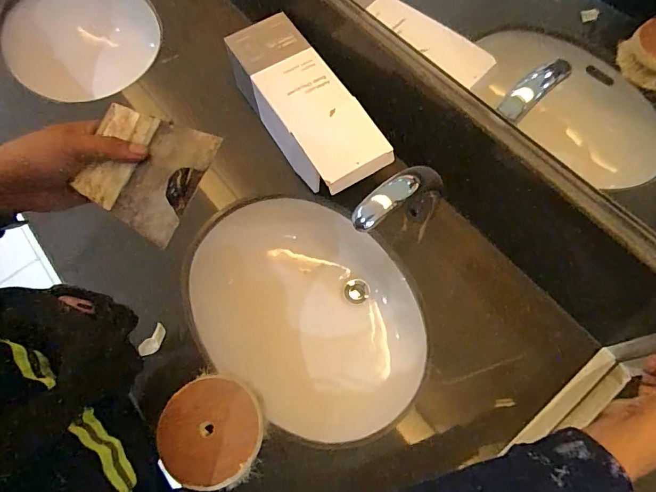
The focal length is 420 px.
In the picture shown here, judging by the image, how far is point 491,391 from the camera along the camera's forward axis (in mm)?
636

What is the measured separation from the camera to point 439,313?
69.8 centimetres

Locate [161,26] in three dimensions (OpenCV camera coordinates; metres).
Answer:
(-0.415, -0.545, 1.047)

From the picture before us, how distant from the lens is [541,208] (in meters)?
0.65

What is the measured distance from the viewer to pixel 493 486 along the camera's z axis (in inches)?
14.03

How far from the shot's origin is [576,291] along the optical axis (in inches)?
25.30

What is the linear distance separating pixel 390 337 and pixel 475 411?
230mm

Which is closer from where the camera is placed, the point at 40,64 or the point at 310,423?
the point at 310,423

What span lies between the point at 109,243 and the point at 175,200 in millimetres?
415

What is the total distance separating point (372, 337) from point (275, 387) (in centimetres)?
20.9

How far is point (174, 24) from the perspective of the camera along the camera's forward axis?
1059 millimetres

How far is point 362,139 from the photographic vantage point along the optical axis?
25.62 inches

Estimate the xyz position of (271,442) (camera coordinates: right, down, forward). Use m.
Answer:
(-0.081, 0.279, 0.600)

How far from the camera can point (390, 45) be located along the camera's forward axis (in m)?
0.61

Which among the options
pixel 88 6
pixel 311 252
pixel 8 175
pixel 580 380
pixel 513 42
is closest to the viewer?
pixel 8 175

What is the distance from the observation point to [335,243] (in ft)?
2.84

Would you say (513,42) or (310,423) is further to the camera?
(513,42)

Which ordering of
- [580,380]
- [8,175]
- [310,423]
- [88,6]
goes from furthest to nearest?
[88,6] → [310,423] → [580,380] → [8,175]

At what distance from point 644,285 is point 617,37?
59.4 centimetres

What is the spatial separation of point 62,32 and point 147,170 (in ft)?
3.24

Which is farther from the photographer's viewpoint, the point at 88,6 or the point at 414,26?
the point at 88,6

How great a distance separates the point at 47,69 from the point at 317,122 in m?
0.91

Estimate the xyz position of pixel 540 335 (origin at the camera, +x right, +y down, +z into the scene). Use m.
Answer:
(0.328, 0.138, 0.649)
